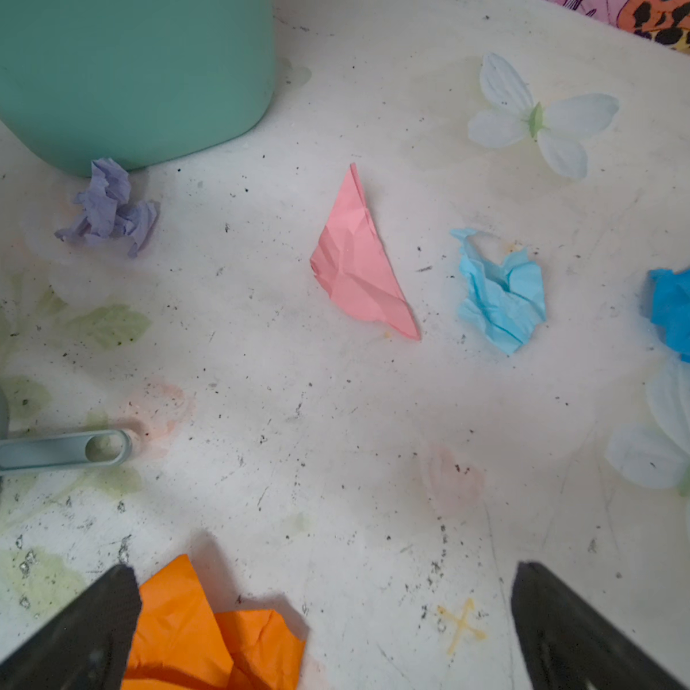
To grab the lilac scrap located at (111,219), should the gripper head left or right in the camera's view? left
If the gripper moved left, as seen from its wrist camera, would that carry it toward the lilac scrap located at (111,219)? yes
